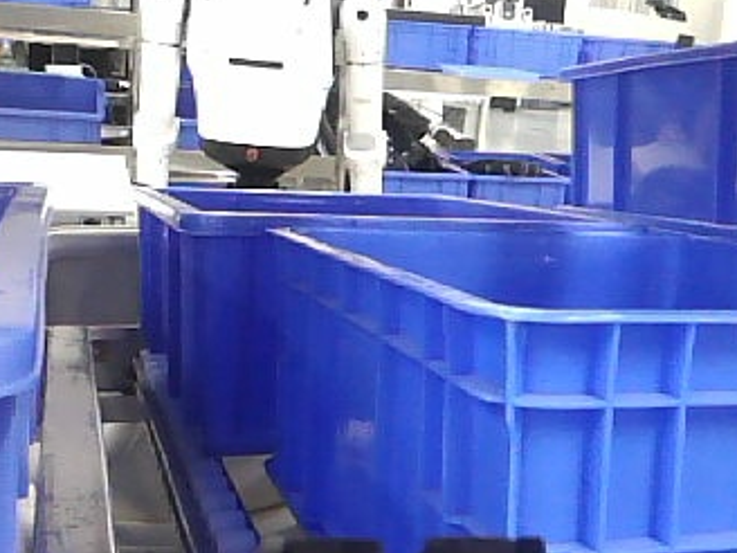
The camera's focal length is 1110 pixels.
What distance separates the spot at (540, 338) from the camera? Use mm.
341 millimeters
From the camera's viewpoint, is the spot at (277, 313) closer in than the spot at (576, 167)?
yep
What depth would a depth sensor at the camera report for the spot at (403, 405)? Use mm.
421 millimeters
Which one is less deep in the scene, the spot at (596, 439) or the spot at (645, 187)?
the spot at (596, 439)
